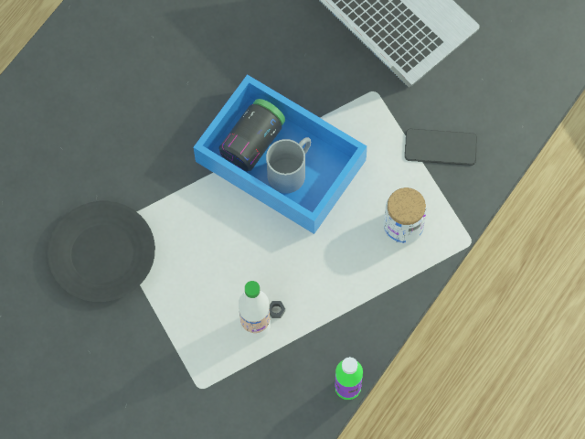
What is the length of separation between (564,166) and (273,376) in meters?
1.406

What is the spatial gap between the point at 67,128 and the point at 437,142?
788 millimetres

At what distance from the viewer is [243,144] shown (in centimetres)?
354.9

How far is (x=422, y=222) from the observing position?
11.435 ft

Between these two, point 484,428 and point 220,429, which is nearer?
point 220,429

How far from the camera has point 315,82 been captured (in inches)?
145.45

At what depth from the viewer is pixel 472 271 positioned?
444.5 cm

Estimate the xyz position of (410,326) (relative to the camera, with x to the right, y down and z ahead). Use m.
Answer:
(0.241, 0.219, 3.493)

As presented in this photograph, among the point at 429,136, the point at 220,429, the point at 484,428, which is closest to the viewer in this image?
the point at 220,429

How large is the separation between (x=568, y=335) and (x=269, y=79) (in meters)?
1.179

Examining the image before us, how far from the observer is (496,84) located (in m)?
3.689

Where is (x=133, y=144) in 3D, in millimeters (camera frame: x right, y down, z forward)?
(-337, -160, 3646)

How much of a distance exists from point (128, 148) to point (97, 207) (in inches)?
6.01

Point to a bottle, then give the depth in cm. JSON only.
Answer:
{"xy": [348, 379], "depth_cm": 332.4}

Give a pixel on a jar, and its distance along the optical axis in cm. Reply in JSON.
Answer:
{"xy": [405, 216], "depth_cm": 345.3}

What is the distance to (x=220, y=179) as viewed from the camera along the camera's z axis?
3.614 meters

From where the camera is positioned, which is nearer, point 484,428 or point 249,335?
point 249,335

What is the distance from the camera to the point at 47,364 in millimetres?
3470

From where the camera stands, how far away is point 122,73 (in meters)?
3.706
